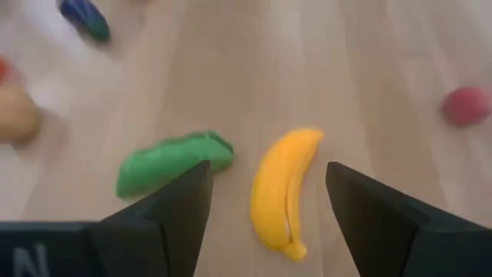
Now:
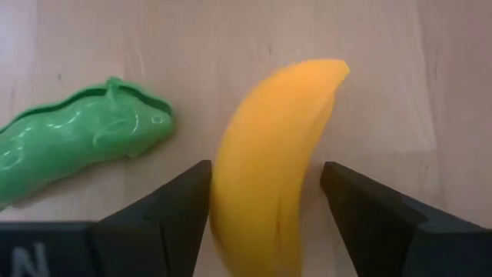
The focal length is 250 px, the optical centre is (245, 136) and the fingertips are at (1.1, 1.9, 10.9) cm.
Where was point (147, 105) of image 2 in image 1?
[222, 147]
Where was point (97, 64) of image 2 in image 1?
[191, 126]
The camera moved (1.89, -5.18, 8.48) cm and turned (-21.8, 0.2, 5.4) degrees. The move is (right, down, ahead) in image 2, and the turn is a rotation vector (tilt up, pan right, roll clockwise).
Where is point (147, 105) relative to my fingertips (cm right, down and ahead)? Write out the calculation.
Same point in image 1: (222, 147)
Lens distortion: small
Corrected for the turn = (222, 147) rotated by (21.8, -0.2, -5.4) degrees = (216, 51)
Parallax in x = 216 − 147 = 69 px
Pixels from centre = 216 − 245 = -29 px
Depth = (focal length × move right − pixels from centre × move ahead) / parallax = (250 × 1.89 − (-29) × 8.48) / 69 = (472.5 − (-245.92)) / 69 = 718.42 / 69 = 10.4 cm
Right of the camera = (x − centre x) × depth / focal length = (147 − 245) × 10.4 / 250 = -4.1 cm
Down from the camera = (y − centre y) × depth / focal length = (105 − 136) × 10.4 / 250 = -1.3 cm
From the fingertips = (right, down, depth) − fingertips = (-4.1, -1.3, 10.4) − (1.1, 1.9, 10.9) = (-5.2, -3.2, -0.5) cm
Would the fingertips close on that exact spot? no
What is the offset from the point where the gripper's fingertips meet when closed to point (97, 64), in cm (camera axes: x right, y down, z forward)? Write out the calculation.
Same point in image 1: (191, 126)
Lens distortion: small
Corrected for the turn = (191, 126) rotated by (21.8, -0.2, -5.4) degrees = (180, 30)
Parallax in x = 180 − 97 = 83 px
Pixels from centre = 180 − 245 = -65 px
Depth = (focal length × move right − pixels from centre × move ahead) / parallax = (250 × 1.89 − (-65) × 8.48) / 83 = (472.5 − (-551.2)) / 83 = 1023.7 / 83 = 12.3 cm
Right of the camera = (x − centre x) × depth / focal length = (97 − 245) × 12.3 / 250 = -7.3 cm
Down from the camera = (y − centre y) × depth / focal length = (64 − 136) × 12.3 / 250 = -3.5 cm
From the fingertips = (right, down, depth) − fingertips = (-7.3, -3.5, 12.3) − (1.1, 1.9, 10.9) = (-8.4, -5.4, 1.4) cm
Would the fingertips close on that exact spot? no
